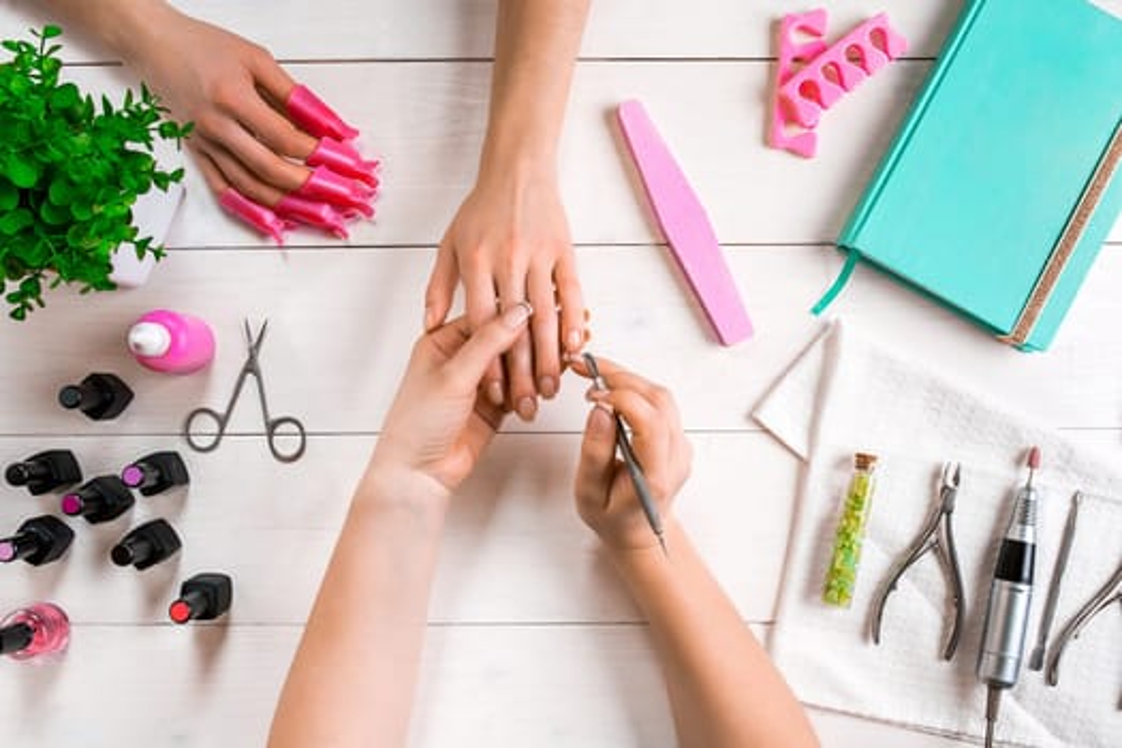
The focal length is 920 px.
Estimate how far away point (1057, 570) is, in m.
0.76
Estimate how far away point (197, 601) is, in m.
0.75
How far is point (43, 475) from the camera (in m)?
0.76
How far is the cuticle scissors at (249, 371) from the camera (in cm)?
79.0
